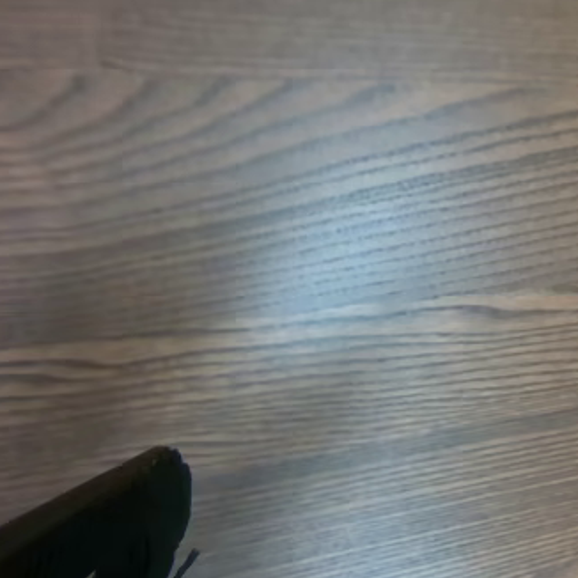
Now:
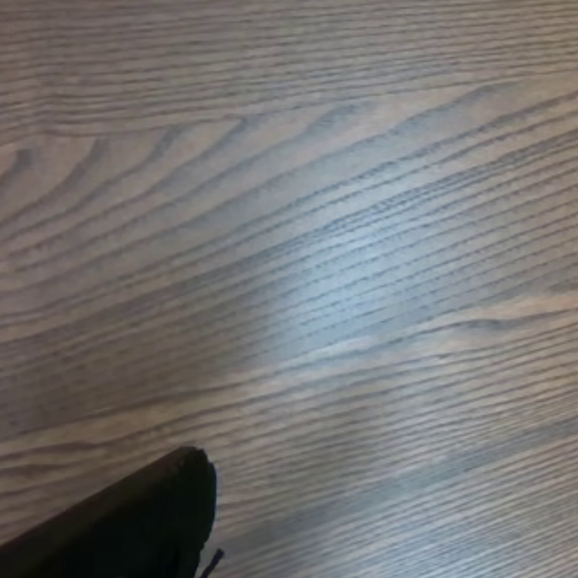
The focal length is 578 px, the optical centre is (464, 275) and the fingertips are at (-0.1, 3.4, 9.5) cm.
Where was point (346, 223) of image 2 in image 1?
[370, 195]
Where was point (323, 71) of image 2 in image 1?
[371, 49]
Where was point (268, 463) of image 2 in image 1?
[263, 409]
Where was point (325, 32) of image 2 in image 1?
[378, 13]
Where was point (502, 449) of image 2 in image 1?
[483, 432]
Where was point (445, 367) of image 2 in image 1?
[443, 346]
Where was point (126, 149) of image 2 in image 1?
[175, 91]
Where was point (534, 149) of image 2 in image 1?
[555, 155]
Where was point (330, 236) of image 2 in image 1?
[354, 204]
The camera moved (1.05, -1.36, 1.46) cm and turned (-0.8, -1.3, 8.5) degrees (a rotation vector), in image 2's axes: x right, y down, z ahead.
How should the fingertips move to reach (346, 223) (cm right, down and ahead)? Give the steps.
Same point in image 1: (370, 195)
Lens distortion: small
With the camera's turn undone = (370, 195) rotated by (0.8, 1.3, -8.5) degrees = (372, 201)
Shift in x = 372 - 346 = 26 px
Pixels from centre = 372 - 464 = -92 px
Depth = (focal length * move right - pixels from centre * move ahead) / shift = (578 * 1.05 - (-92) * 1.46) / 26 = (606.9 - (-134.32)) / 26 = 741.22 / 26 = 28.5 cm
Right of the camera = (x - centre x) * depth / focal length = (346 - 464) * 28.5 / 578 = -5.8 cm
Down from the camera = (y - centre y) * depth / focal length = (223 - 275) * 28.5 / 578 = -2.6 cm
Offset = (right, down, depth) - fingertips = (-5.8, -2.6, 28.5) - (-0.1, 3.4, 9.5) = (-5.7, -6.0, 19.0) cm
Between the fingers? no
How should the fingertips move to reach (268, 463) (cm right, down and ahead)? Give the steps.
Same point in image 1: (263, 409)
Lens distortion: small
With the camera's turn undone = (263, 409) rotated by (0.8, 1.3, -8.5) degrees = (299, 427)
Shift in y = 427 - 463 = -36 px
Pixels from centre = 427 - 275 = 152 px
Depth = (focal length * move down - pixels from centre * move ahead) / shift = (578 * (-1.36) - 152 * 1.46) / (-36) = (-786.08 - 221.92) / (-36) = -1008 / (-36) = 28.0 cm
Right of the camera = (x - centre x) * depth / focal length = (268 - 464) * 28.0 / 578 = -9.5 cm
Down from the camera = (y - centre y) * depth / focal length = (463 - 275) * 28.0 / 578 = 9.1 cm
Offset = (right, down, depth) - fingertips = (-9.5, 9.1, 28.0) - (-0.1, 3.4, 9.5) = (-9.4, 5.7, 18.5) cm
Between the fingers? no
